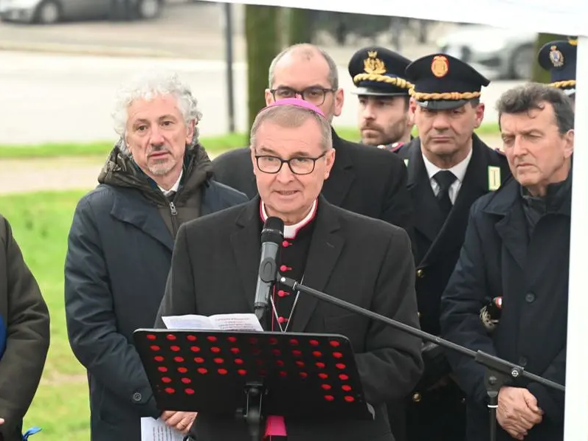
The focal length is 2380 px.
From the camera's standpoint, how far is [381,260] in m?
7.85

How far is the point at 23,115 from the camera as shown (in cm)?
3730

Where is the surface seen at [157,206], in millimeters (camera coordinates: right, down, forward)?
(-544, -57, 9510)

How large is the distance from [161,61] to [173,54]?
2.08 meters

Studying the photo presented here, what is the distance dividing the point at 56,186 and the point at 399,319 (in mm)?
21000

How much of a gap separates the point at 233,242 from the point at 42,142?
26.1 metres

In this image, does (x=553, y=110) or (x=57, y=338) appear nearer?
(x=553, y=110)

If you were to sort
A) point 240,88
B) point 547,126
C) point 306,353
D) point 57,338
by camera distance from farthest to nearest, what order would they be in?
1. point 240,88
2. point 57,338
3. point 547,126
4. point 306,353

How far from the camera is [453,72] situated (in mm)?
11451

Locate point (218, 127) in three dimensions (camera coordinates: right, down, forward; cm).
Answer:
(-114, -140, 3600)

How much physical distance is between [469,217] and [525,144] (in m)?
0.70

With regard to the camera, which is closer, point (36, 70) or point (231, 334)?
point (231, 334)

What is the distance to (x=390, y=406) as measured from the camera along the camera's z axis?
10.0m

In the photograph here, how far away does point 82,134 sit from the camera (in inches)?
1377

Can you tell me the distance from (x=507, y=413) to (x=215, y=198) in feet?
5.31

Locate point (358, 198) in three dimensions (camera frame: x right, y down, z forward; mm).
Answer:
(284, -96, 10538)

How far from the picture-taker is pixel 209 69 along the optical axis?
44.6 m

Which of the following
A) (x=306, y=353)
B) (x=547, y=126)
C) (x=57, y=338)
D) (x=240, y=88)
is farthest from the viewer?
(x=240, y=88)

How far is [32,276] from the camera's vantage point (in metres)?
9.27

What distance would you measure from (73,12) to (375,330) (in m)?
43.1

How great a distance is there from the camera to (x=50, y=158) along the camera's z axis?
105ft

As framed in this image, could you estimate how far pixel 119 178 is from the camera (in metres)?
9.46
